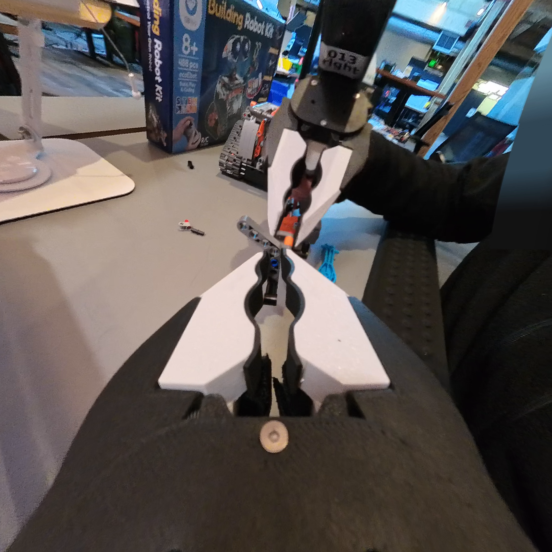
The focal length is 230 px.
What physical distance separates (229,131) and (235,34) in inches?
6.24

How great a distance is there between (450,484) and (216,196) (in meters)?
0.387

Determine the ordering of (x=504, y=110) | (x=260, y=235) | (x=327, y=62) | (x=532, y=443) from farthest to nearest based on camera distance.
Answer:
(x=504, y=110) → (x=327, y=62) → (x=532, y=443) → (x=260, y=235)

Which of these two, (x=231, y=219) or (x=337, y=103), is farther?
(x=231, y=219)

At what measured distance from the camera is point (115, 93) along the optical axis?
104.04 inches

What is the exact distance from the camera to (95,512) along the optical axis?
4.0 cm

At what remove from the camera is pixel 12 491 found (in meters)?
0.119

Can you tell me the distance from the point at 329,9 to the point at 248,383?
9.02 inches

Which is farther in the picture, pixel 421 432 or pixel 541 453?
pixel 541 453

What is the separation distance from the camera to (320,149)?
232 mm

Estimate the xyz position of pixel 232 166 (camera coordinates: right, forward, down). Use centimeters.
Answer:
(-7.6, 40.2, -19.1)

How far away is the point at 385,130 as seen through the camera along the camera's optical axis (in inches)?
75.34

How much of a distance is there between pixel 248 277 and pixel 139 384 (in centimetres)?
5.8

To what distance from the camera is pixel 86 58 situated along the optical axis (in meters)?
3.257

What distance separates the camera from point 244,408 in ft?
0.568

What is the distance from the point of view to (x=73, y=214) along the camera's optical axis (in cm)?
25.9

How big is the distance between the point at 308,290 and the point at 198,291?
0.167 meters

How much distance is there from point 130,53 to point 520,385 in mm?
4760

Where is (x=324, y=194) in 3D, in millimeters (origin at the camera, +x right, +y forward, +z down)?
(43, 205, -72)

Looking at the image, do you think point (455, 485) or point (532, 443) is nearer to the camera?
point (455, 485)

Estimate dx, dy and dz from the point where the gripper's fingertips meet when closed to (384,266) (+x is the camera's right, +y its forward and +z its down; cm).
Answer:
(15.6, 18.2, 0.2)

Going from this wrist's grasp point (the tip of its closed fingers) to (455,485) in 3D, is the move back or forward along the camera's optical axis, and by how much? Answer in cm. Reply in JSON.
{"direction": "back", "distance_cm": 10.6}

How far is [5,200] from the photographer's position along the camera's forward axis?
0.789 ft

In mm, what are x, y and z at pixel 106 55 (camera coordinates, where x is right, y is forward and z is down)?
(-2464, 3367, -3212)

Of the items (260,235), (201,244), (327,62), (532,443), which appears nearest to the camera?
(260,235)

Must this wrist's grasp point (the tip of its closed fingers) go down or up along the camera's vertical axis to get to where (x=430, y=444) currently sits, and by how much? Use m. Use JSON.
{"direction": "down", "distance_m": 0.053}

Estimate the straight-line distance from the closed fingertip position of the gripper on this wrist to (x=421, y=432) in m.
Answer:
0.116
